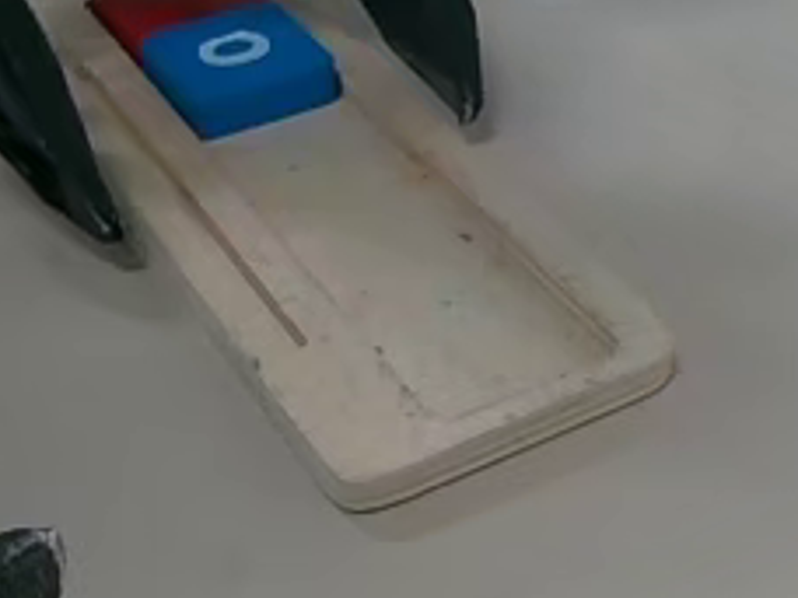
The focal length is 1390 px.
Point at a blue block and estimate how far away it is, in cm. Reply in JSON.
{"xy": [232, 71], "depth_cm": 25.8}
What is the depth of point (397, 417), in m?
0.201
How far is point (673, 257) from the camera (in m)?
0.226
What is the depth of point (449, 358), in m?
0.210
